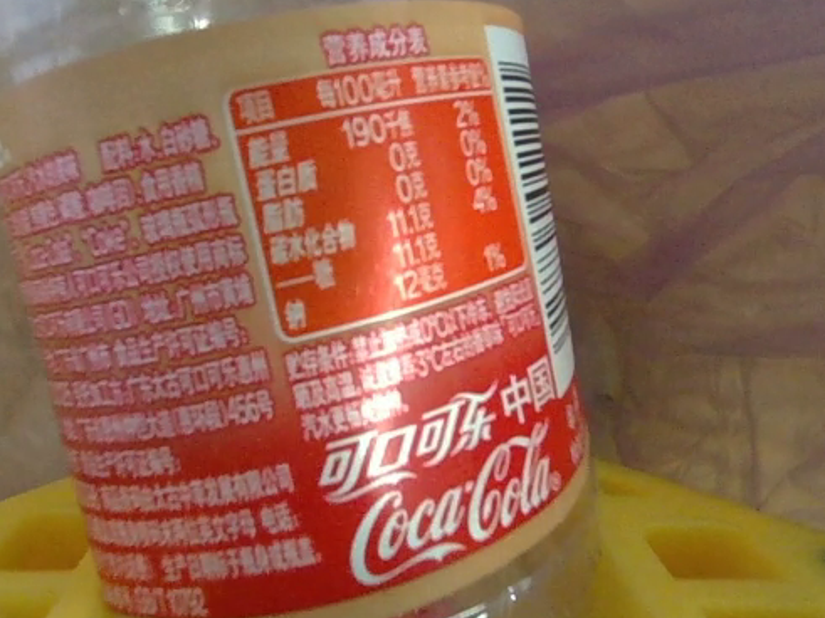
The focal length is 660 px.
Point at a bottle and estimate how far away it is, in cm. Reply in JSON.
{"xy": [241, 52], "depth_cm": 4.8}
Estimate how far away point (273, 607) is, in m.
0.04
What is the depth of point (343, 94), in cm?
4.9
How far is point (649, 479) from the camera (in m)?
0.07
